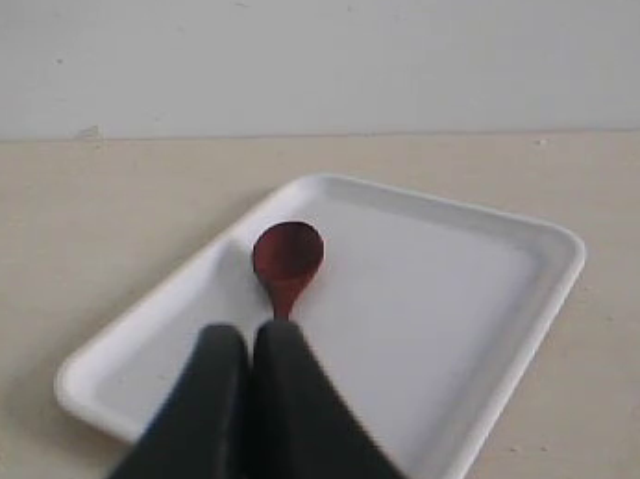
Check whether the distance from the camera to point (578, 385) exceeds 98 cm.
No.
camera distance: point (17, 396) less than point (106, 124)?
Yes.
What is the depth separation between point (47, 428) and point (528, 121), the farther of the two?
Approx. 25.3 cm.
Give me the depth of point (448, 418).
Approx. 43.5 cm.
